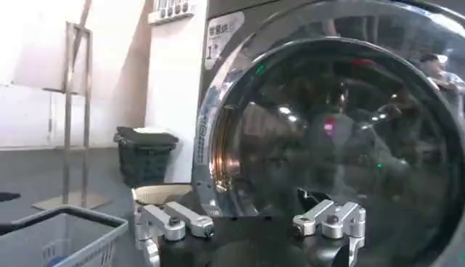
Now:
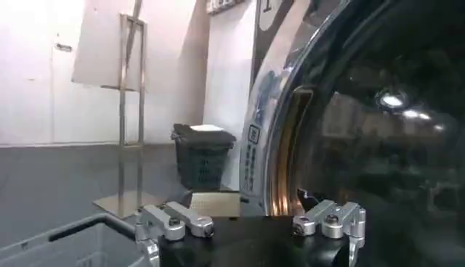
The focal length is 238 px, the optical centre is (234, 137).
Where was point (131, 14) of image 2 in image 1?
[78, 22]
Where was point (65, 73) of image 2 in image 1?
out of view
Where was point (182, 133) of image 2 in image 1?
[126, 135]
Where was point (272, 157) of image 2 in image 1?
[212, 142]
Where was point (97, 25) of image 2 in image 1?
[42, 31]
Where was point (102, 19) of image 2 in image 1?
[46, 26]
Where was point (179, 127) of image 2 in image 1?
[122, 129]
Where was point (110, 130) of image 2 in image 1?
[34, 134]
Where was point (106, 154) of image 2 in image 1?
[33, 160]
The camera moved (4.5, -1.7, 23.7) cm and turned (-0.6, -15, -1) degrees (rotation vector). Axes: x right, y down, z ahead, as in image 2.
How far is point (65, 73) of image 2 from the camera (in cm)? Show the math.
Match in image 1: out of view, so can't triangulate
Estimated depth ≈ 267.7 cm
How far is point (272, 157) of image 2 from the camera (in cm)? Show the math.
Match in image 1: (212, 142)
Lens distortion: small
Without the rotation = (212, 142) rotated by (0.6, 15, 1) degrees = (275, 140)
Parallax in y = 140 - 157 = -17 px
Pixels from centre = 140 - 137 = 3 px
Depth = (focal length · move down - pixels from centre · move ahead) / parallax = (238 · (-1.7) - 3 · 23.7) / (-17) = (-404.6 - 71.1) / (-17) = -475.7 / (-17) = 28.0 cm
